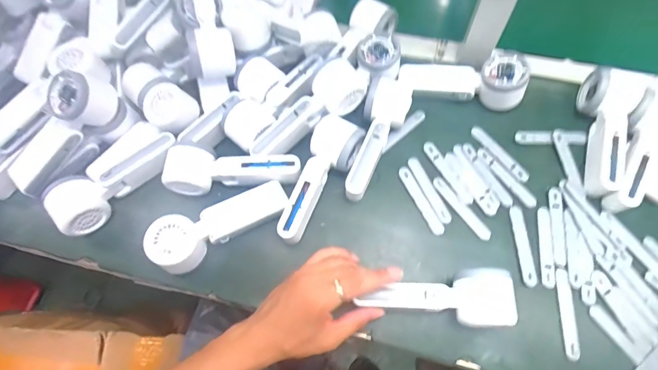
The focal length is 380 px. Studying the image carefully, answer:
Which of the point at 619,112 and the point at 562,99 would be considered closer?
the point at 619,112

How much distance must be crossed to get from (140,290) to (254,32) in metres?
0.951

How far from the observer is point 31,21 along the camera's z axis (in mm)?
501

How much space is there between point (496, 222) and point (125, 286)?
1.091m

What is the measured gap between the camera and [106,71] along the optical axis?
479mm

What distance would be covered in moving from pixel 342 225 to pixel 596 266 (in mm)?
298

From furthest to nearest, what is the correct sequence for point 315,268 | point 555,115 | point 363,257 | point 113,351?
point 113,351, point 555,115, point 363,257, point 315,268

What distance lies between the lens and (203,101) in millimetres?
512

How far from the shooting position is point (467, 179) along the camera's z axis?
18.99 inches

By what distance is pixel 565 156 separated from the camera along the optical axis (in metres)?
0.485

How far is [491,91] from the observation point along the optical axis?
49.2 cm

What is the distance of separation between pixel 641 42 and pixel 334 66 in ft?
4.622

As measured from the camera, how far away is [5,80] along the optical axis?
48.2 centimetres

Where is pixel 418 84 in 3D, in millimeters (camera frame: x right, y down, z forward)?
(130, -145, 544)

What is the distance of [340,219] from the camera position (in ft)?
1.555

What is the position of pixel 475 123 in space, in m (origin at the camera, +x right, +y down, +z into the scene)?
(0.200, -0.083, 0.513)

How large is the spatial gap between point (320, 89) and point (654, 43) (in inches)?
56.78

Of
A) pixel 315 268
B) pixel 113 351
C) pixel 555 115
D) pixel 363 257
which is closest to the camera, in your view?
pixel 315 268

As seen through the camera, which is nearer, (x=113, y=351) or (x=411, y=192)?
(x=411, y=192)

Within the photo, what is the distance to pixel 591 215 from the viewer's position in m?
0.456

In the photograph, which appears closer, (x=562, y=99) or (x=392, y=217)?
(x=392, y=217)

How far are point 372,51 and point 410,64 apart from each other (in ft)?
0.234

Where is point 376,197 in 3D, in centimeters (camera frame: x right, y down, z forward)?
(6.1, 1.6, 47.8)
